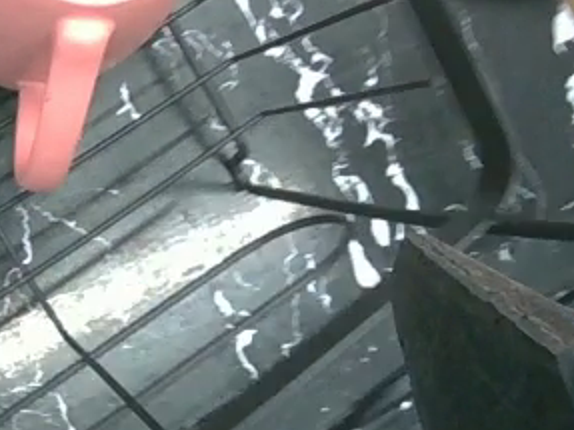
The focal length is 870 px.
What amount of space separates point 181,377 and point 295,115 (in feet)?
0.397

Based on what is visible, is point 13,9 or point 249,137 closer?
point 13,9

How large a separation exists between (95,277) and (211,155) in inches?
2.74

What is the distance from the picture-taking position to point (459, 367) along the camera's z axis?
0.129 m

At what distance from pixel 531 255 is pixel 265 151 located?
0.149m

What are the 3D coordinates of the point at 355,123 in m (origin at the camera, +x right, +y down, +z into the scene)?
(0.029, -0.041, 0.391)

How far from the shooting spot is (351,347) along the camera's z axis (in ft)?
1.299

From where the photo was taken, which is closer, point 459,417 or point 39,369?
point 459,417

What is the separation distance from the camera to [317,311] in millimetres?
387

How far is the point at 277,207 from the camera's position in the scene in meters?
0.377

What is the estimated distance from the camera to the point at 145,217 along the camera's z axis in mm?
352

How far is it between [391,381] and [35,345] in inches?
6.42

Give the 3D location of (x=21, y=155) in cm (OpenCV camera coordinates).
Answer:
(-8.2, -1.8, 25.8)

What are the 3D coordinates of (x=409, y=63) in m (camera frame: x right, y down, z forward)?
(0.054, -0.069, 0.401)

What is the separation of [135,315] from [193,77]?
0.332 feet

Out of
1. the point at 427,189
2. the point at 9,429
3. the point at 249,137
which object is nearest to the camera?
the point at 9,429

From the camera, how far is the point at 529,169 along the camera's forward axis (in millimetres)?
429

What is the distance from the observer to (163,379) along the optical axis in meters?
0.358

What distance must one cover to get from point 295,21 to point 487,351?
27.8cm

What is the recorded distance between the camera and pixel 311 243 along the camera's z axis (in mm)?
384

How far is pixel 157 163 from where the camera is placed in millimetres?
353

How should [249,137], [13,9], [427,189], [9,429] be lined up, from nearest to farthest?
[13,9]
[9,429]
[249,137]
[427,189]
